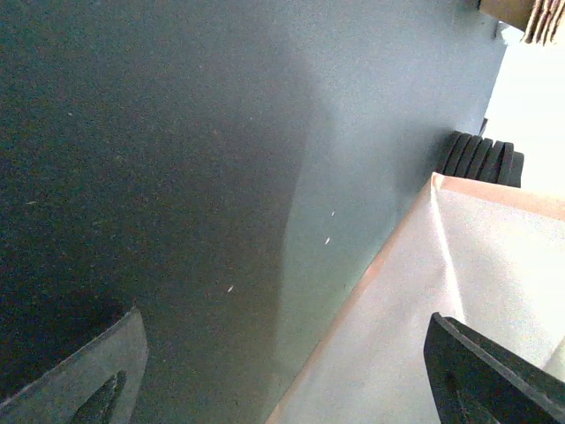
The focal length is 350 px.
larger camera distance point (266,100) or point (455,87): point (455,87)
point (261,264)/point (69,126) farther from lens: point (261,264)
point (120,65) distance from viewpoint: 2.7 inches
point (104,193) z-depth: 3.0 inches
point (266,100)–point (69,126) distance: 2.3 inches
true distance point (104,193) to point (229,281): 2.6 inches
